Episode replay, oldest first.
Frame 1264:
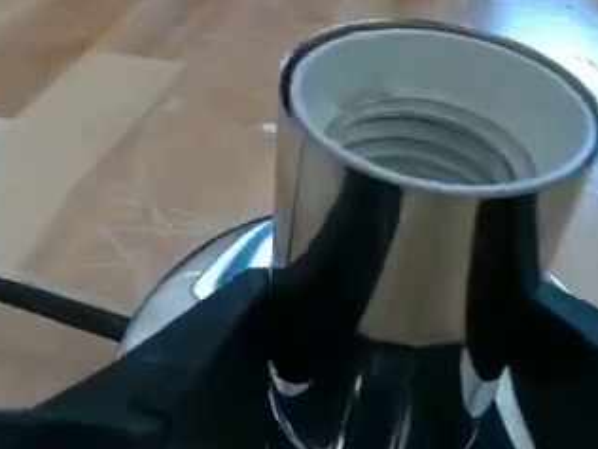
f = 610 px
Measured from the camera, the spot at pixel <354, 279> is seventy-five millimetres away.
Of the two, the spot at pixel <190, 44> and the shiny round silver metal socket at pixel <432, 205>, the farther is the spot at pixel <190, 44>.
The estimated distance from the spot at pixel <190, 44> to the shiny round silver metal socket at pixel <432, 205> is two hundred eight millimetres.
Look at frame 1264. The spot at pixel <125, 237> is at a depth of one hundred sixty-seven millimetres.
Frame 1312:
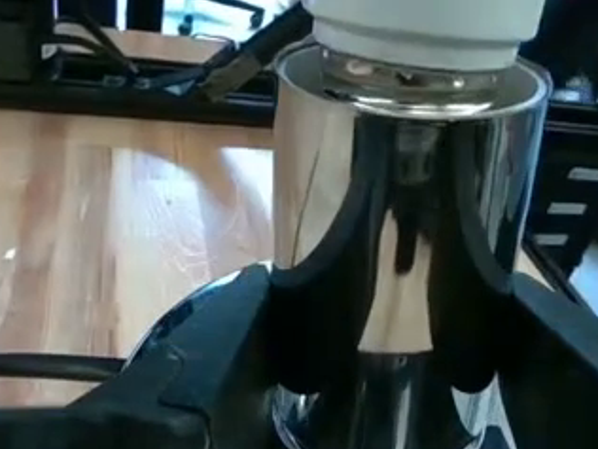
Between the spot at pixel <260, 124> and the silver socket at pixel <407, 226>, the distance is four hundred fifty-two millimetres.
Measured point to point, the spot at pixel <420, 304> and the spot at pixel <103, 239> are three hundred twenty millimetres apart.
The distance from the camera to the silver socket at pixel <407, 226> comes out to seventy-nine millimetres.
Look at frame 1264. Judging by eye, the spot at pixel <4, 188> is one hundred seventy-nine millimetres from the camera.
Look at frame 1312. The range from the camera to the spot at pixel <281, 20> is four hundred eighty-nine millimetres.
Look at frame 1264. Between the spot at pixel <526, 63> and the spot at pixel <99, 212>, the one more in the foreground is the spot at pixel <526, 63>.
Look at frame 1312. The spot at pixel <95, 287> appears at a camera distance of three hundred forty millimetres.
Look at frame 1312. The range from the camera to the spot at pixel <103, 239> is three hundred seventy-four millimetres.
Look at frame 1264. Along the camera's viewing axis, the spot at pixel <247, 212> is one hundred seventy-seven millimetres out.
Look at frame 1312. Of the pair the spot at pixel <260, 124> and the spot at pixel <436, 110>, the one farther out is the spot at pixel <260, 124>.
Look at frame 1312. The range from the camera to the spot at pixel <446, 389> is ninety-one millimetres.
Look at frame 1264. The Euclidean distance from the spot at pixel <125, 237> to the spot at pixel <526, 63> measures one hundred nineteen millimetres.
